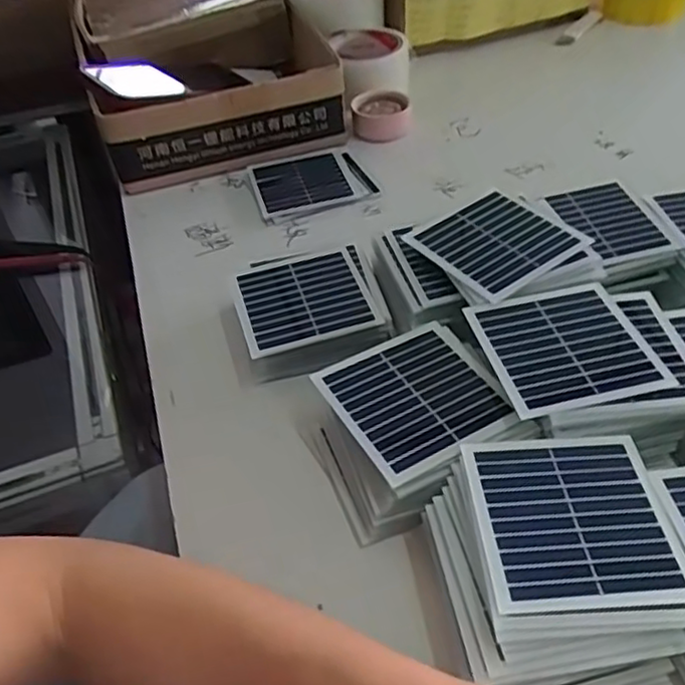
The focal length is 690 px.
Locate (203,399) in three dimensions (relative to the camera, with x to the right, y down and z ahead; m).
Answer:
(-0.094, 0.038, 0.461)

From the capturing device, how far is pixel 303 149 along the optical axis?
2.189 feet

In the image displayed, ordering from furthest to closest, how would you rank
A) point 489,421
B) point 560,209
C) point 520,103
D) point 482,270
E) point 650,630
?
point 520,103
point 560,209
point 482,270
point 489,421
point 650,630

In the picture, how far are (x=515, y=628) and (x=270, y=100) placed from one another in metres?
0.49

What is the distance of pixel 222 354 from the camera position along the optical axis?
1.578 ft

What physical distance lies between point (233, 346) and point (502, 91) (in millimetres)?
460

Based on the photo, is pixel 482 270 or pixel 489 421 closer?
pixel 489 421

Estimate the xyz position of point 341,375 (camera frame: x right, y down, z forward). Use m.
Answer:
(0.000, 0.019, 0.403)

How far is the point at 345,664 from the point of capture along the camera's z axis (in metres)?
0.27

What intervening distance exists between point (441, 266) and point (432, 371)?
3.28 inches

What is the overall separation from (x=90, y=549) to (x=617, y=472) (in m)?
0.26

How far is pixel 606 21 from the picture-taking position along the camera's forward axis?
0.87 m

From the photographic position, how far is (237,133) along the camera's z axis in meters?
0.63

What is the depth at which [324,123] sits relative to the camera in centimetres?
66.4

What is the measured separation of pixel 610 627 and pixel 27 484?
0.39 meters

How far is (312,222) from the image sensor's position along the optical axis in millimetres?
594

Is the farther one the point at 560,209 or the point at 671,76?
the point at 671,76

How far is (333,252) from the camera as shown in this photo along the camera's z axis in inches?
19.81

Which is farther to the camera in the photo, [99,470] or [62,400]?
[62,400]

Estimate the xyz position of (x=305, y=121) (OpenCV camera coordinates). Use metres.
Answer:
(-0.035, -0.210, 0.651)

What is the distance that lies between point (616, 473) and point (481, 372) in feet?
0.31

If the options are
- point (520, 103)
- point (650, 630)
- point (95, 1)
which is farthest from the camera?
point (95, 1)

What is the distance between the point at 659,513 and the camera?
0.33 metres
